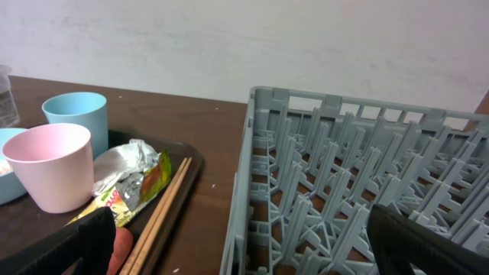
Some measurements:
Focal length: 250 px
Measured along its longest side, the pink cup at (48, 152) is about 10 cm.
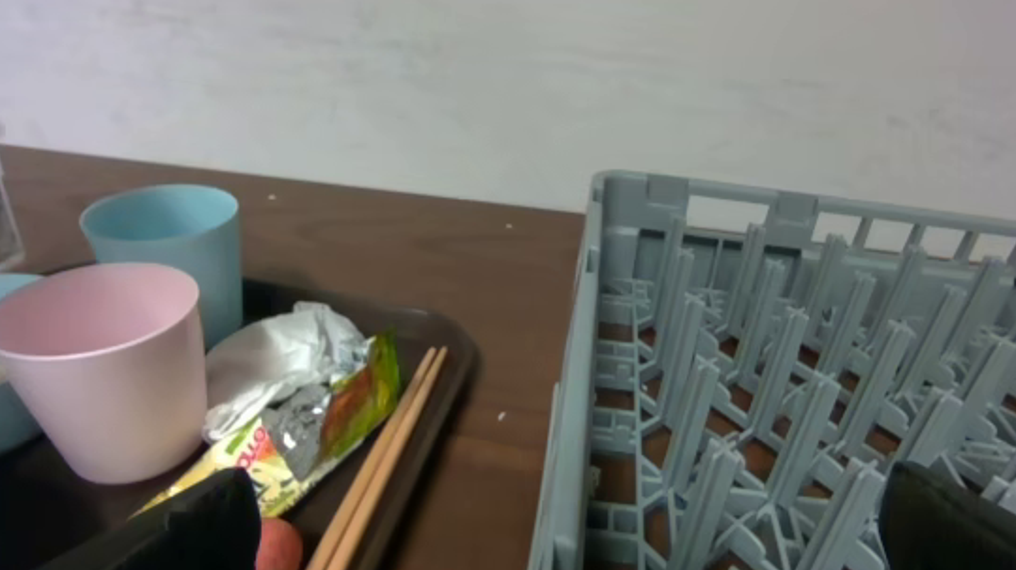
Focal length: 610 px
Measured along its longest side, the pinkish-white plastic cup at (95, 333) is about 10 cm.
